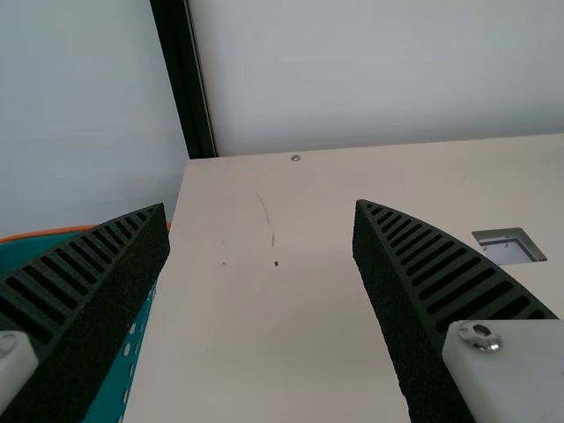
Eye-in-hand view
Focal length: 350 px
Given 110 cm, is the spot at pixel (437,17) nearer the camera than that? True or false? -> True.
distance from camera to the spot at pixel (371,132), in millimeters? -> About 572 mm from the camera.
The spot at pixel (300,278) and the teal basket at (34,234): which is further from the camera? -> The teal basket at (34,234), it's more distant.
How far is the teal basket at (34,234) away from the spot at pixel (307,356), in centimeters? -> 42.7 cm
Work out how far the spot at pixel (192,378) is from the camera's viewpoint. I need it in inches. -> Roughly 11.2 in.
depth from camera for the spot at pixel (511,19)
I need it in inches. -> I'd estimate 18.6 in.
